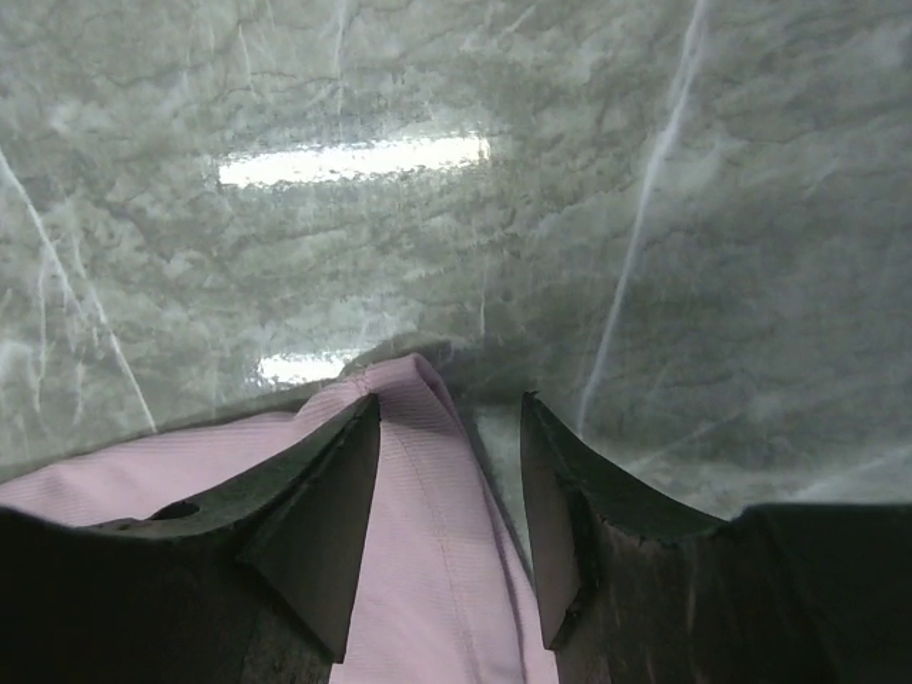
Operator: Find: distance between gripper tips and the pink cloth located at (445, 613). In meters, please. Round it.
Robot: 0.08 m
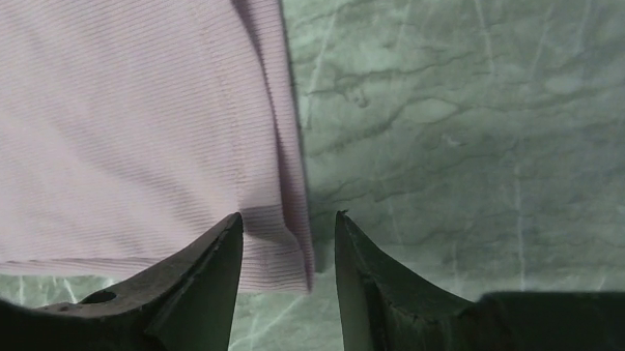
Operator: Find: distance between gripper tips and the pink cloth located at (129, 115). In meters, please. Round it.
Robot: 0.08 m
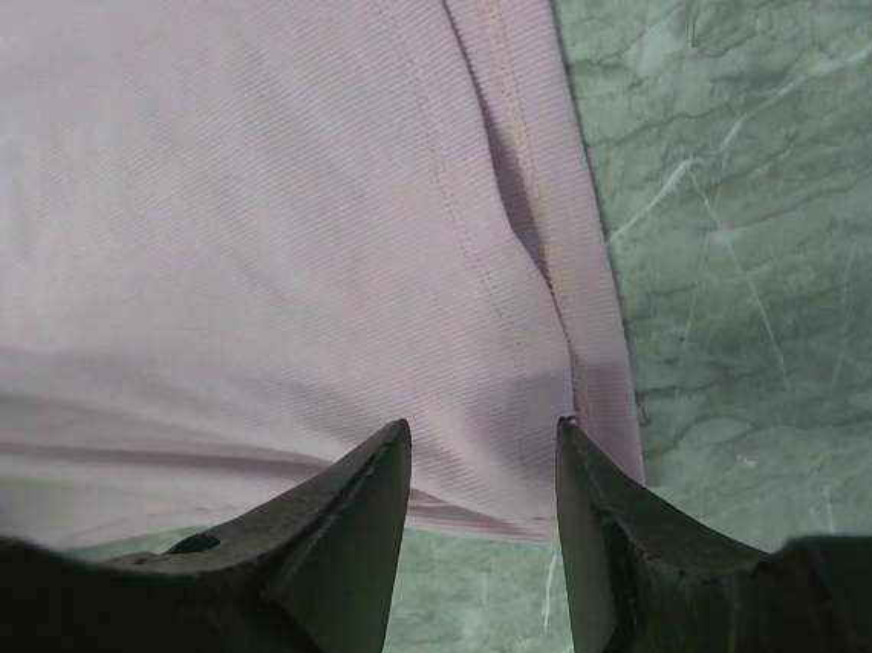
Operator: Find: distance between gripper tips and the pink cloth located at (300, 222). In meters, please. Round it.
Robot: 0.09 m
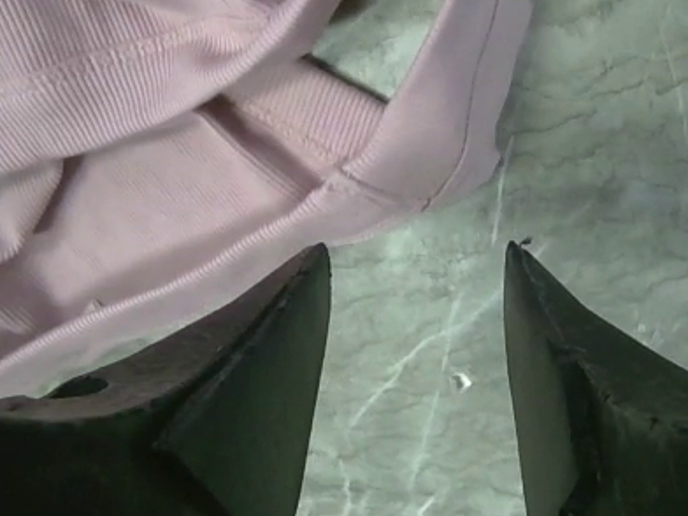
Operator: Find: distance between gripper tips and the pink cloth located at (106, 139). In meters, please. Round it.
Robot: 0.10 m
